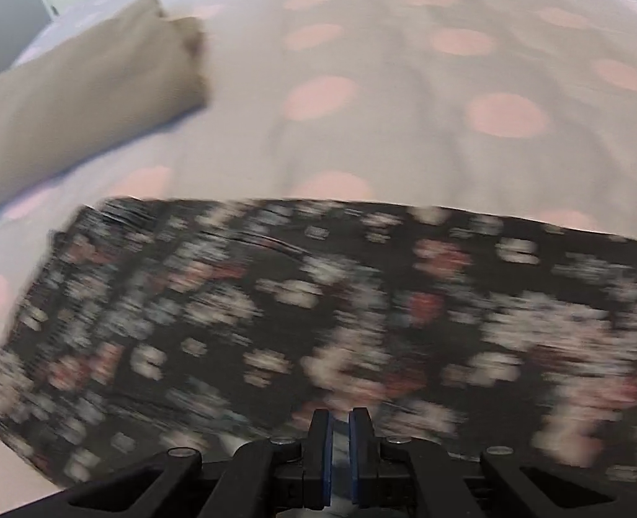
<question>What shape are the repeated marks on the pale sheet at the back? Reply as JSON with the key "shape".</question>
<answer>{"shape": "round"}</answer>
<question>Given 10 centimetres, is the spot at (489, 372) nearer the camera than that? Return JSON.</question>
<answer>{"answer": false}</answer>
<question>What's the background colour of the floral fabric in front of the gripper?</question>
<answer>Black</answer>
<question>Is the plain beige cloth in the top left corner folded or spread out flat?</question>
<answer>Folded</answer>
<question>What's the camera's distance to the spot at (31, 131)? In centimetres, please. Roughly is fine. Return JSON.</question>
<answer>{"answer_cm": 41}</answer>
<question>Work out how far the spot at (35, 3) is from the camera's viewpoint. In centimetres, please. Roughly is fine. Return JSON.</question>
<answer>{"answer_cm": 178}</answer>
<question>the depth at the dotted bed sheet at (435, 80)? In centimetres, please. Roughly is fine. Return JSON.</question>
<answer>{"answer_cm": 42}</answer>
